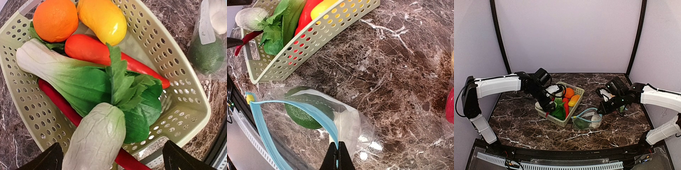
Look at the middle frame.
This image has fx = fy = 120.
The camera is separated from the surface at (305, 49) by 20 cm.
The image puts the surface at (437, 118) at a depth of 16 cm.
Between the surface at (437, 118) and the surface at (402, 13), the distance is 20 cm.
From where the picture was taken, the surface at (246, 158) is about 34 cm away.
